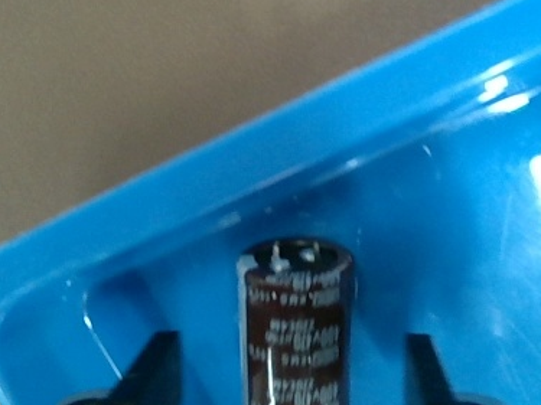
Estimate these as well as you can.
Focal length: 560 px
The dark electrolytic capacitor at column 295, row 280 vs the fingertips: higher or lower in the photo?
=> Higher.
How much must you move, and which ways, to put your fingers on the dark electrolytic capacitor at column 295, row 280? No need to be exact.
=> 3 millimeters to the right; 40 millimeters up; 35 millimeters back.
